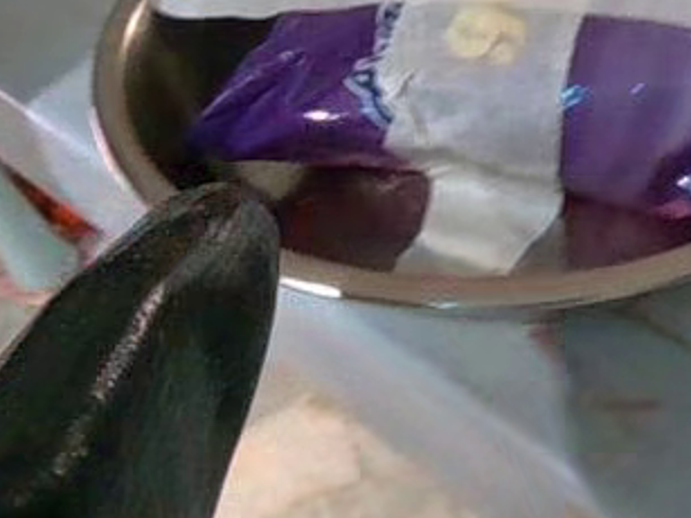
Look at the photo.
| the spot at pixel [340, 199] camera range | 181 mm |
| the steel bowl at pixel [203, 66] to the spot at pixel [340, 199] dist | 46 mm |
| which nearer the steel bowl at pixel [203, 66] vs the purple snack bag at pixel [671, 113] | the purple snack bag |
